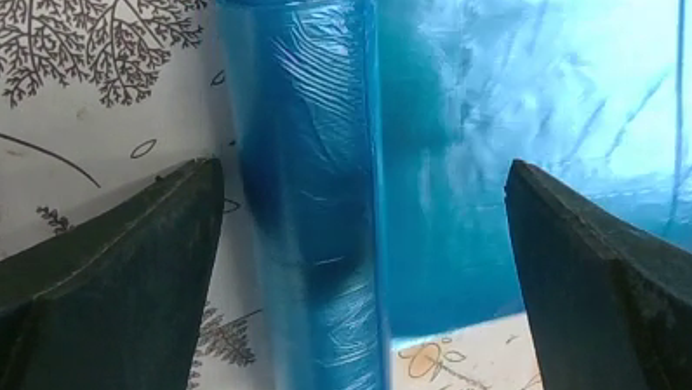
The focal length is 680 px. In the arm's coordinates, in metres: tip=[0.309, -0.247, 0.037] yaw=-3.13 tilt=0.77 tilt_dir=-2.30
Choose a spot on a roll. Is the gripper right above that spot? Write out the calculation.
Roll: at (296, 21)
Spot straight below the gripper: (362, 179)
Error right in the image ≈ -0.020 m
Error up in the image ≈ 0.039 m
Image right, in the arm's axes = (cos(yaw), sin(yaw)) = (cos(-3.13), sin(-3.13)) = (-1.000, -0.012)
Image up, in the arm's axes = (-sin(yaw), cos(yaw)) = (0.012, -1.000)
Move = error right × image right + error up × image up = -0.020 × (-1.000, -0.012) + 0.039 × (0.012, -1.000) = (0.020, -0.039) m
New position = tip + move = (0.309, -0.247) + (0.020, -0.039) = (0.329, -0.286) m
Length of the move = √(0.020² + (-0.039)²) = 0.044 m
Lined up (within 0.02 m)? 0.044 ≥ 0.02, so no
